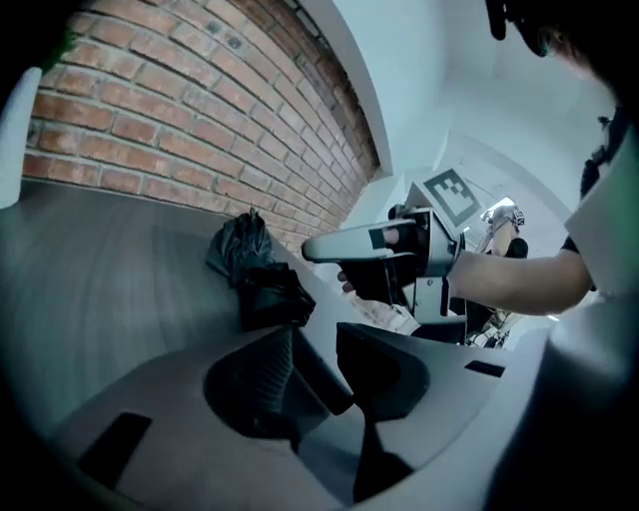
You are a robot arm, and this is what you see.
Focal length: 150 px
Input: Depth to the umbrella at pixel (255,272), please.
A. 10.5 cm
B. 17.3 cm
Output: B. 17.3 cm
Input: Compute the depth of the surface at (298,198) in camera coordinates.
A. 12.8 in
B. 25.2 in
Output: B. 25.2 in
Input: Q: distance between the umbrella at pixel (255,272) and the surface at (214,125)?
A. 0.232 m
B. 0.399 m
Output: B. 0.399 m
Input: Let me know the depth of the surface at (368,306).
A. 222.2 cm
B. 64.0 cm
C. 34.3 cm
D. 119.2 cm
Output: A. 222.2 cm
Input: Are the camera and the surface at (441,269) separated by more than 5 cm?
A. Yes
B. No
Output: A. Yes
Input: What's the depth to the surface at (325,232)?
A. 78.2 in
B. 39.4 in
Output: B. 39.4 in
